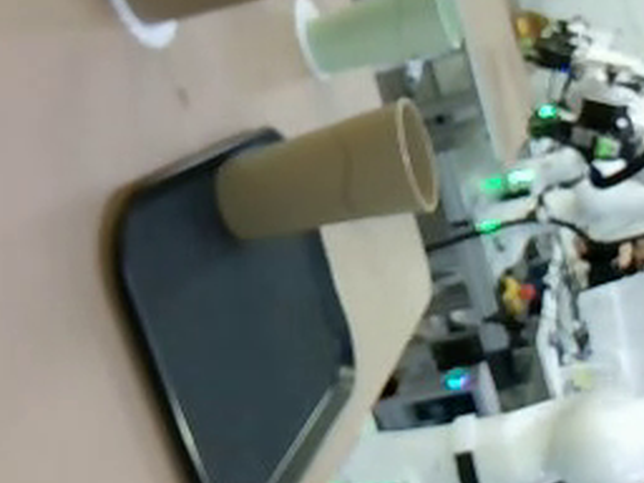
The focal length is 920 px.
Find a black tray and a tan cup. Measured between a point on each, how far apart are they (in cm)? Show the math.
Black tray: at (237, 323), depth ~ 68.9 cm
Tan cup: at (360, 167), depth ~ 66.4 cm
Difference across the image ~ 15.2 cm
Depth difference = 68.9 - 66.4 = 2.5 cm
Distance = sqrt(difference across the image**2 + depth difference**2) = sqrt(15.2**2 + 2.5**2) = 15.4 cm
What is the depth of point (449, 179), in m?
2.633
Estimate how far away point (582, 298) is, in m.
2.901
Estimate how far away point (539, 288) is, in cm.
284.7
